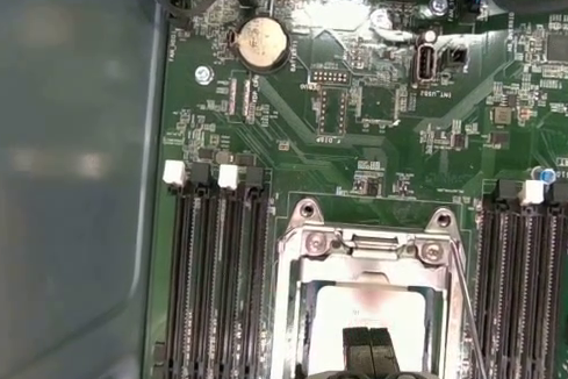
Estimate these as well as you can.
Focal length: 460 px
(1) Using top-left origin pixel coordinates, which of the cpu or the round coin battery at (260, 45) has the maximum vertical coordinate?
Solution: The cpu.
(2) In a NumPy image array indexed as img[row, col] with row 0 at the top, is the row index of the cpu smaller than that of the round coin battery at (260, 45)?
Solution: No.
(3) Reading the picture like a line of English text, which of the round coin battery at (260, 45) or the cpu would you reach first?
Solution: The round coin battery.
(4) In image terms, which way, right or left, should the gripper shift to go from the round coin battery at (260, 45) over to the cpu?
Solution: Right.
